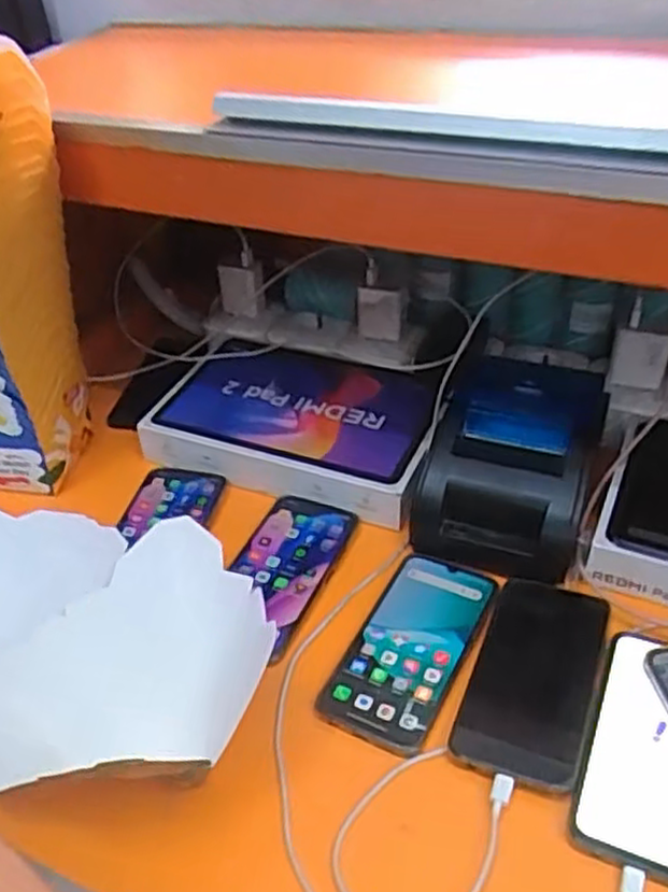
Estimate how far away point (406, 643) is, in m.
0.578
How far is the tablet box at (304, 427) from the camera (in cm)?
76.6
